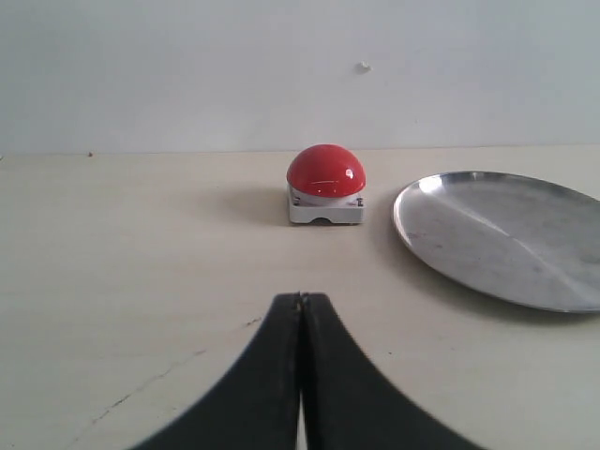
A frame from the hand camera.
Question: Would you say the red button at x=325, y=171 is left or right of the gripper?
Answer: With the gripper as reference, the red button at x=325, y=171 sits to the right.

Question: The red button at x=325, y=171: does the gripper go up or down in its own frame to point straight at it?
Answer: In the gripper's own frame, the vertical direction toward the red button at x=325, y=171 is down.

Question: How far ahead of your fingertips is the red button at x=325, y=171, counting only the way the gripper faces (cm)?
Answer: The forward offset of the red button at x=325, y=171 from the gripper's fingertips along the approach axis is 39.8 cm.

